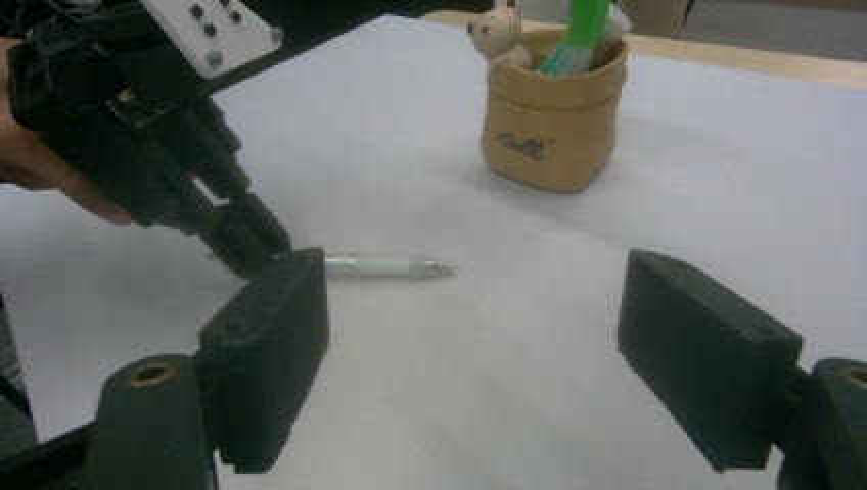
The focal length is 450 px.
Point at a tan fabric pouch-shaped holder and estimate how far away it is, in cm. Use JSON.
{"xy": [549, 131], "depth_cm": 24.9}
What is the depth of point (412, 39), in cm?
51.9
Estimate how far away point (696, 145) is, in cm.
29.3
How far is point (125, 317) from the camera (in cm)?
25.6
